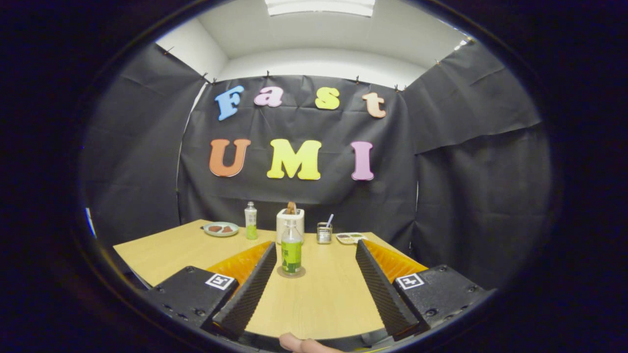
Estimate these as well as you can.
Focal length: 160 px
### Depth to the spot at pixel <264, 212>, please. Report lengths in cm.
94.3 cm.

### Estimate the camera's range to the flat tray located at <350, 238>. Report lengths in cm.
75.5 cm.

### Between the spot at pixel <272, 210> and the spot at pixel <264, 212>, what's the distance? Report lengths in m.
0.057 m.

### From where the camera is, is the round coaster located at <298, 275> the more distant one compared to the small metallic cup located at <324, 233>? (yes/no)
No.

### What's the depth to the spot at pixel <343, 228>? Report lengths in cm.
97.7 cm.

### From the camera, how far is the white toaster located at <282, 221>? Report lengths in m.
0.671 m.

